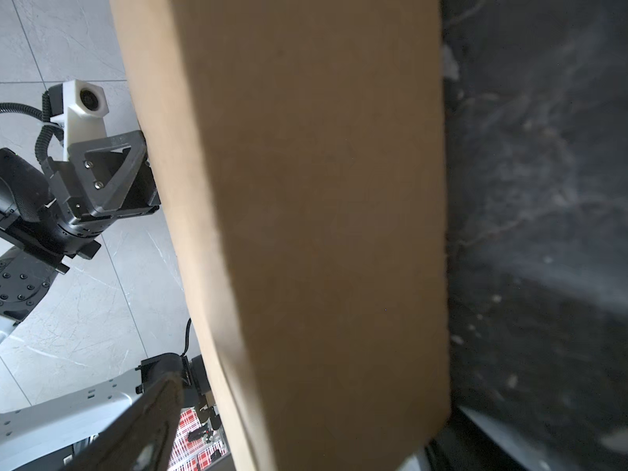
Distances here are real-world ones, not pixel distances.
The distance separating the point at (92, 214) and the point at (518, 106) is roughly 31cm.
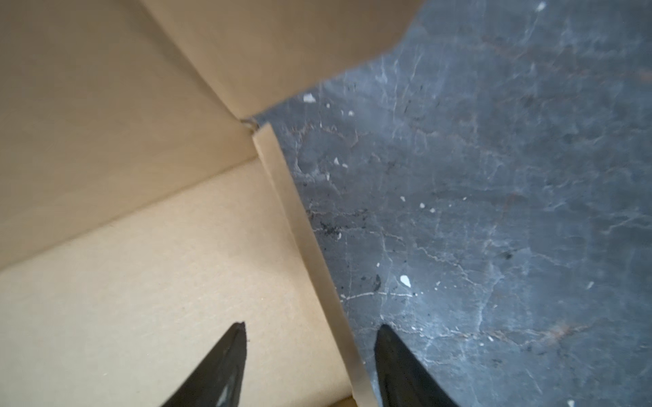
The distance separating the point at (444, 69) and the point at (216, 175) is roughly 15cm.
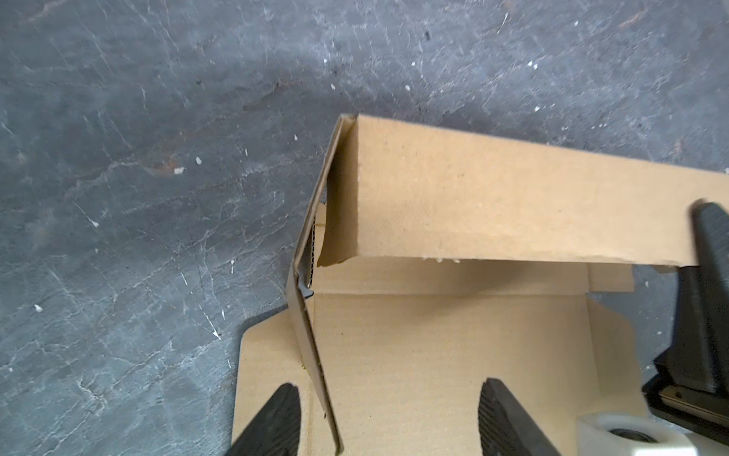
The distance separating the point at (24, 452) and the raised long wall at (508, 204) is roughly 29cm.
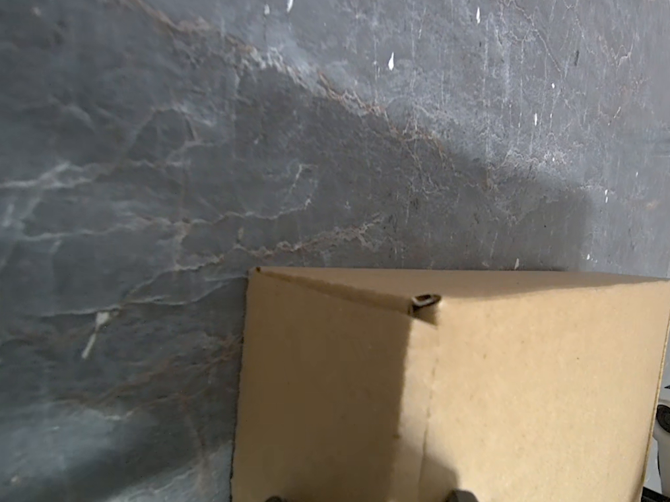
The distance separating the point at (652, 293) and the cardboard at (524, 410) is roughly 15cm.
